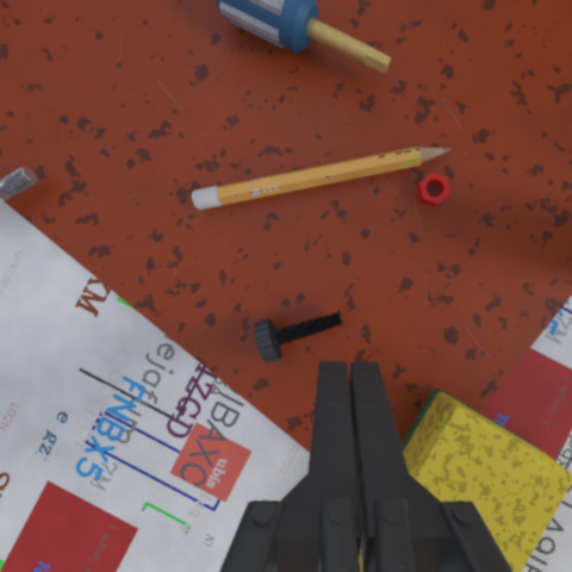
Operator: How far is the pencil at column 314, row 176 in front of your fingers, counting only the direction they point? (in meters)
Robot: ~0.072 m
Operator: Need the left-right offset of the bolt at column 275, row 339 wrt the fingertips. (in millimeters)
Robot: left 30 mm
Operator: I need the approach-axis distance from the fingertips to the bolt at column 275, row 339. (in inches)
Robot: ~1.3 in
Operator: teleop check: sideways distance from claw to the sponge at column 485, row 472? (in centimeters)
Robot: right 5.4 cm
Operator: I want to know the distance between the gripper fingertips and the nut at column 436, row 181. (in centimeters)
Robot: ~10.1 cm
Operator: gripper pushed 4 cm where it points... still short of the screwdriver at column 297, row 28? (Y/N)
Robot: Y
